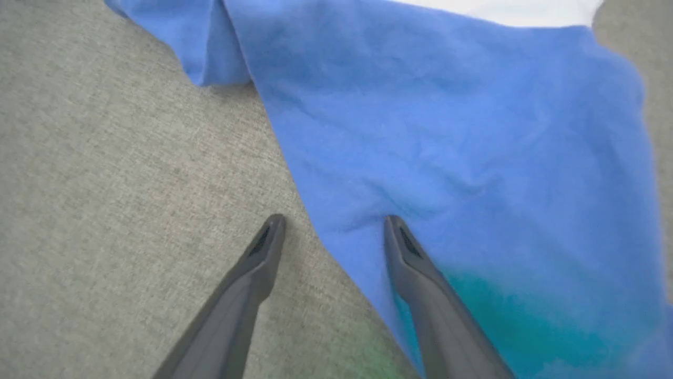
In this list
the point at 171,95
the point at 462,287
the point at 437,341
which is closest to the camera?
the point at 437,341

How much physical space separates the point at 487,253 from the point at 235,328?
0.273 feet

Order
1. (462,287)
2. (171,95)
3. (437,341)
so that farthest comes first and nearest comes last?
(171,95) > (462,287) > (437,341)

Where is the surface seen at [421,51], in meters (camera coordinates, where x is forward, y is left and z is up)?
(0.099, -0.033, 0.053)

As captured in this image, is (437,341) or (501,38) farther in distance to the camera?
(501,38)

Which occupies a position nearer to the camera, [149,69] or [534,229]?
[534,229]

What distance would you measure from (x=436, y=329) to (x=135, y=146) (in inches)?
5.05

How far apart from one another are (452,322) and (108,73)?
0.544ft

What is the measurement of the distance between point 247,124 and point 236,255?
53 millimetres

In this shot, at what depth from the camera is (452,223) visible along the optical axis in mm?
96

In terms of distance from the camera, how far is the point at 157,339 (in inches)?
3.69

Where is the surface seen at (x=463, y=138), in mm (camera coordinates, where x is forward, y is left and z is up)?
(100, -50, 19)

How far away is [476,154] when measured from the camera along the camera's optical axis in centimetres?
9.8

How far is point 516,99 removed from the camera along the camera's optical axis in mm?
102

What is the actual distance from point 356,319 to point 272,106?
9.0 cm

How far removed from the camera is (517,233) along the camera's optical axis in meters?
0.09

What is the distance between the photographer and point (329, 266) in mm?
99

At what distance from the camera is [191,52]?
0.334 ft

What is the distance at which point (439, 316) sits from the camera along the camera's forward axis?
0.217 feet

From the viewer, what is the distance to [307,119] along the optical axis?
106mm

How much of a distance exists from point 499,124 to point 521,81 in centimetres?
2.2

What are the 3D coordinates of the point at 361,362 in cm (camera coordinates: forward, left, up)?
(9.3, -1.0, -6.3)
